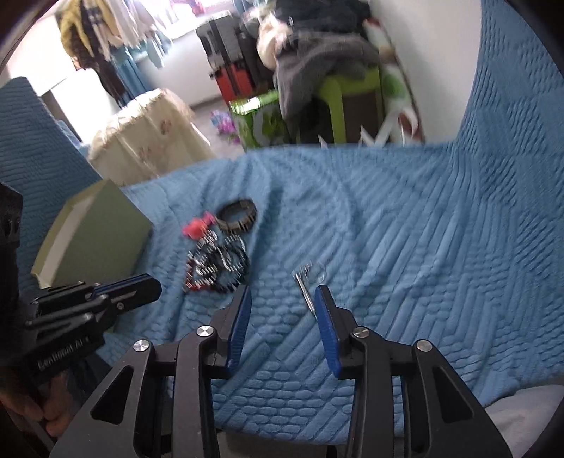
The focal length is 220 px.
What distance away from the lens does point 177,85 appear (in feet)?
5.765

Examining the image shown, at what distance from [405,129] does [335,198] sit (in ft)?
1.520

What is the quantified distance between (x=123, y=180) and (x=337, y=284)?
63.0 centimetres

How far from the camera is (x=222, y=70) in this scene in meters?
1.177

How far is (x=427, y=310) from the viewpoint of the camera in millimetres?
153

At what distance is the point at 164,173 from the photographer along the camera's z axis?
0.666 metres

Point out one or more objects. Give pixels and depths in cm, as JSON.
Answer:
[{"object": "thin silver pin", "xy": [305, 292], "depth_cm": 19.0}]

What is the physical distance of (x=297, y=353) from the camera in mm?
161

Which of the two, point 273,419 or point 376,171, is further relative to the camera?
point 376,171

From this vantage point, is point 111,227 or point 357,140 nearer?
point 111,227

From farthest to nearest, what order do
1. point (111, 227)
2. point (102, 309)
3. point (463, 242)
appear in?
point (111, 227) → point (463, 242) → point (102, 309)

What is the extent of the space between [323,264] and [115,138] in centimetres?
65.0

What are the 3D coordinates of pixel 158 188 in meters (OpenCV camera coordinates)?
(-0.238, -0.091, 0.368)

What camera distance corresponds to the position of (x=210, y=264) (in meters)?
0.223

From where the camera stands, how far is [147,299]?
0.133 meters

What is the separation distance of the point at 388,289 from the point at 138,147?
2.395ft

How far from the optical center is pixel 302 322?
0.575 ft

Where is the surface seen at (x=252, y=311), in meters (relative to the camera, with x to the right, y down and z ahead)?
(-0.026, 0.070, 0.190)
